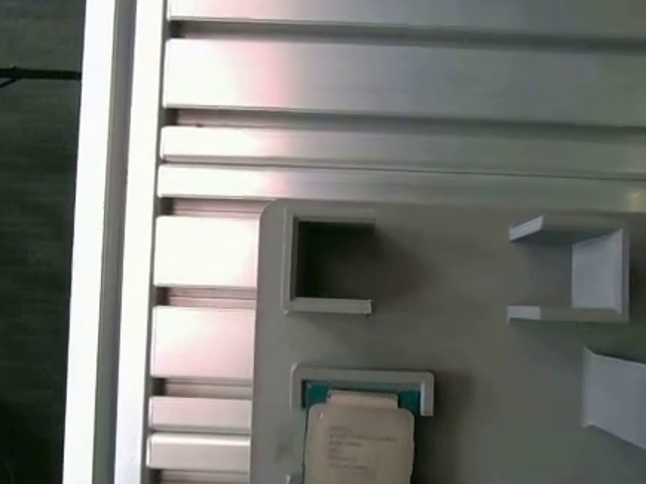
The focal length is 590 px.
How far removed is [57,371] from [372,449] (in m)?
1.029

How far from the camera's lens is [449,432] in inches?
9.67

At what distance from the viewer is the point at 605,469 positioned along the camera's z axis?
243mm

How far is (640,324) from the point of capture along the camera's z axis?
248 mm

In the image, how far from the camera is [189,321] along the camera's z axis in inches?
10.23

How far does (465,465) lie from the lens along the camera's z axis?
0.244 m

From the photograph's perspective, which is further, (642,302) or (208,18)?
(208,18)

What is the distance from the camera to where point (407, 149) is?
265 mm

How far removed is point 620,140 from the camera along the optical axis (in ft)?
0.864

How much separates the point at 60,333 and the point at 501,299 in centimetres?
104.5

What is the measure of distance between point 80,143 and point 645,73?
25.5 centimetres

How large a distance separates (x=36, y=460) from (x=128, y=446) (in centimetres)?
99.9

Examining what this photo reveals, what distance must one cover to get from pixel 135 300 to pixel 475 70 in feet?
0.599

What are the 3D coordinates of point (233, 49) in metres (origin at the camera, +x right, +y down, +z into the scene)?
(-0.040, -0.086, 0.270)

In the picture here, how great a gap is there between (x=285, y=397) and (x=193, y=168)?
0.109m

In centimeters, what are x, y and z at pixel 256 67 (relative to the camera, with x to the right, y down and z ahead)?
(-3.0, -7.8, 26.9)

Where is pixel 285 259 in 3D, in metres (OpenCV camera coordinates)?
(-0.013, 0.006, 0.214)

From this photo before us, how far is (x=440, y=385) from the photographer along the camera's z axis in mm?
247

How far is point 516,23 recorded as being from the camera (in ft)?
0.879

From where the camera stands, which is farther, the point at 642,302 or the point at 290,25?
the point at 290,25
